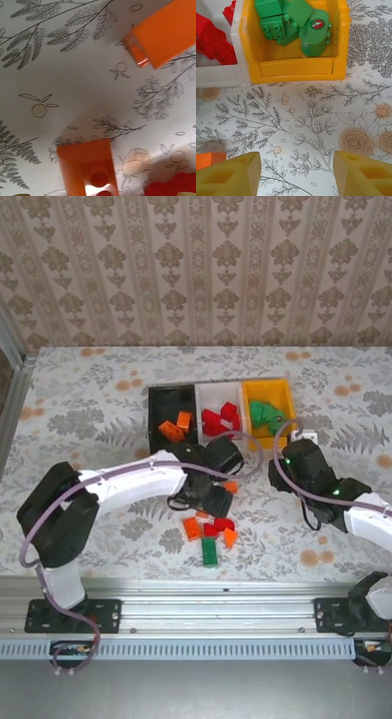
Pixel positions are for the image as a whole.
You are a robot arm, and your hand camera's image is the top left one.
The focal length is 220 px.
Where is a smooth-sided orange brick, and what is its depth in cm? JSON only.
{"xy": [174, 26], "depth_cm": 8.6}
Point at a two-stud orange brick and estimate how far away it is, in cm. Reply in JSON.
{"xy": [90, 178], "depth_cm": 10.1}
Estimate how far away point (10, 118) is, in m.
0.12
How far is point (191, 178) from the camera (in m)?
0.13
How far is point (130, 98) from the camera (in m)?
0.12
